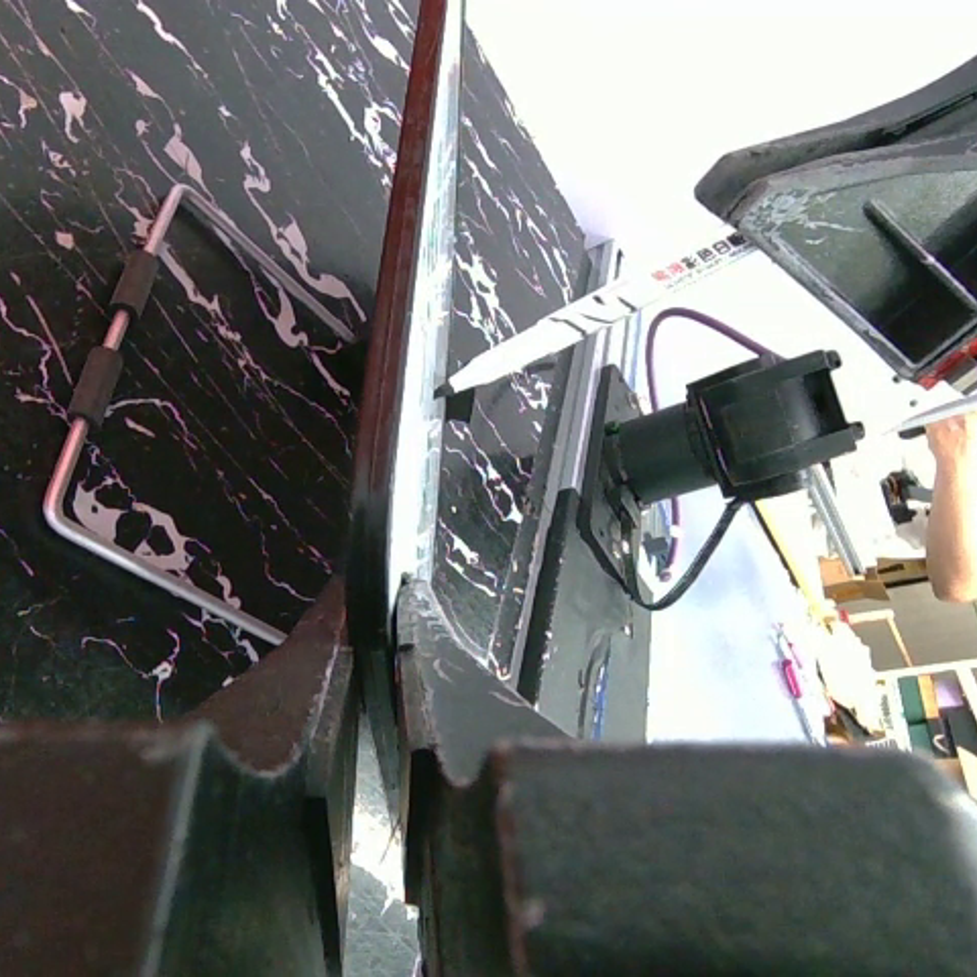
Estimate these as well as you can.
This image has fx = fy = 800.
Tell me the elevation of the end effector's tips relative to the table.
10.6cm

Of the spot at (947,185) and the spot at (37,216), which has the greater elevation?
the spot at (947,185)

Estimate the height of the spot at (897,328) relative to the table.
19.8cm

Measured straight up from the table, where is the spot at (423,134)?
14.4cm

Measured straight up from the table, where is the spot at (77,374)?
0.0cm

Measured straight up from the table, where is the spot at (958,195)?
22.0cm

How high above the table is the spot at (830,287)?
18.6cm

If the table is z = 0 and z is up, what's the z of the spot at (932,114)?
22.1cm

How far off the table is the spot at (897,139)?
21.2cm

